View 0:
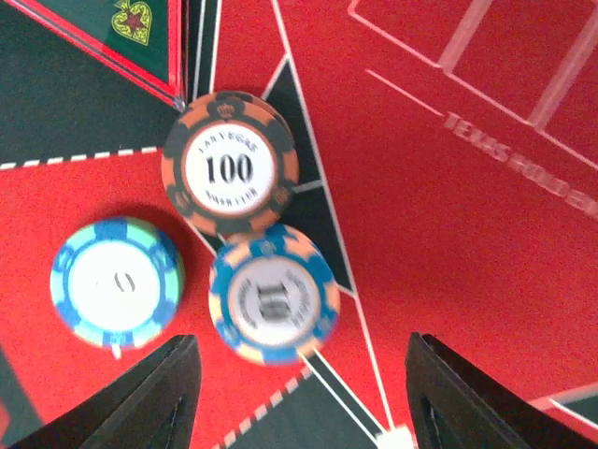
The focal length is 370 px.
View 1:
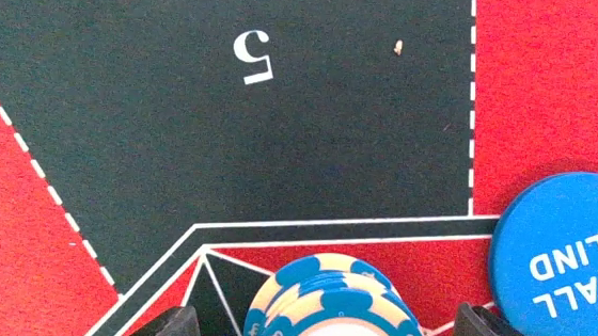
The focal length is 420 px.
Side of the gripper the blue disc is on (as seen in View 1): right
